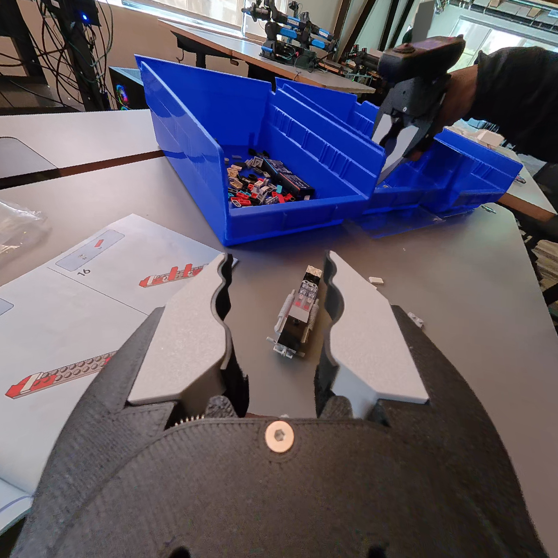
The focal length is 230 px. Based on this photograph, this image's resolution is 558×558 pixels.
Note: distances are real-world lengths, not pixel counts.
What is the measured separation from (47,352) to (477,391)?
0.334m

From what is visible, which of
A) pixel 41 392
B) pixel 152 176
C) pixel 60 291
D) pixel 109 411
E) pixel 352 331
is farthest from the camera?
pixel 152 176

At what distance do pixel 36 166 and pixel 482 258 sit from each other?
2.074 ft

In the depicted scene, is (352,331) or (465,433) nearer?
(465,433)

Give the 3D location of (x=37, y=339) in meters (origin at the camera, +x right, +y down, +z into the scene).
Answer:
(-0.156, 0.039, 0.152)

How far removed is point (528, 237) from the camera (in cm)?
211.8

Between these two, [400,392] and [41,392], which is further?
[41,392]

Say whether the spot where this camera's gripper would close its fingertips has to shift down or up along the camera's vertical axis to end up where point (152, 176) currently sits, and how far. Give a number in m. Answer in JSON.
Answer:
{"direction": "up", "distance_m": 0.121}

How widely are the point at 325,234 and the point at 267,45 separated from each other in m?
2.224

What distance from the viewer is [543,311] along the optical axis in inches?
12.71

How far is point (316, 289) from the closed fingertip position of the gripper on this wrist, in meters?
0.074

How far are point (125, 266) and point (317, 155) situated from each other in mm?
303

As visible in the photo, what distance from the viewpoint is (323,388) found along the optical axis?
0.571 ft

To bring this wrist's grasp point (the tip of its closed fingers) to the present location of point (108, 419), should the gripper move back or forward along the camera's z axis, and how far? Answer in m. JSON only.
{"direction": "back", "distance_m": 0.095}

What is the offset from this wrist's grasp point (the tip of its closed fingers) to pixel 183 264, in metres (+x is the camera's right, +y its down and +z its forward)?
(-0.092, 0.002, 0.072)

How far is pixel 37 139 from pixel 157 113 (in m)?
0.157

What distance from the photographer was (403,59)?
0.884ft

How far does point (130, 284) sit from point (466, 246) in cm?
49.5

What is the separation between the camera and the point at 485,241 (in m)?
0.433

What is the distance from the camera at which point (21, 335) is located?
0.496 feet

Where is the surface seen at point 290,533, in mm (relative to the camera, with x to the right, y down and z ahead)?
(2, 42, 39)

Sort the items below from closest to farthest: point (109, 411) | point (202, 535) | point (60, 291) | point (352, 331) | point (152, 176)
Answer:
point (202, 535)
point (109, 411)
point (352, 331)
point (60, 291)
point (152, 176)

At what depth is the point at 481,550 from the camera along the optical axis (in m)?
0.037

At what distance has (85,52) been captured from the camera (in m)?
1.063

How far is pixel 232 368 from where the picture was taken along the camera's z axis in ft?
0.547

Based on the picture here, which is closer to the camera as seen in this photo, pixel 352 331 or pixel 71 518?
pixel 71 518

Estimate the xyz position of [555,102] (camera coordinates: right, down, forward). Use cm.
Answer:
(36.7, -23.4, 31.1)
